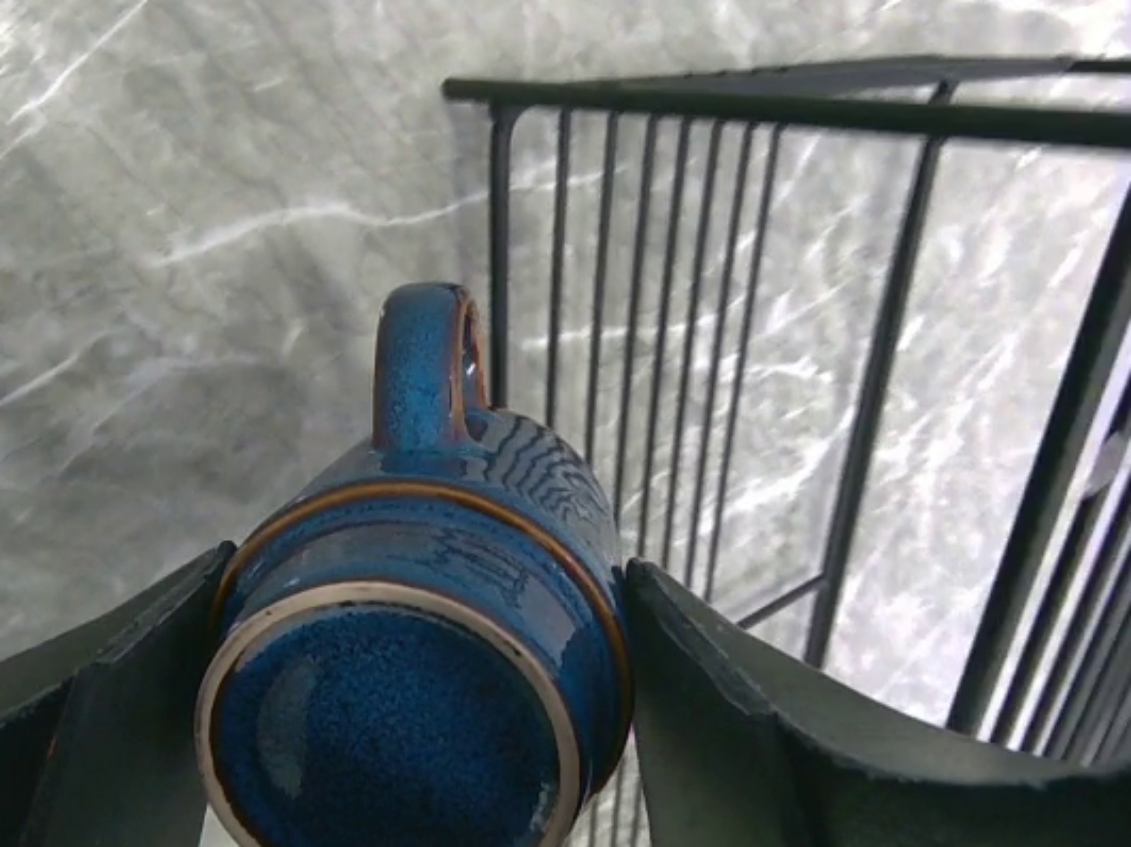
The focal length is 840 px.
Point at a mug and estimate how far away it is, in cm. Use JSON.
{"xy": [410, 705], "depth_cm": 10.3}
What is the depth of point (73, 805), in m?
0.09
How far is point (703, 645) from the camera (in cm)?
10.2
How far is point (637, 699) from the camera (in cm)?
13.1
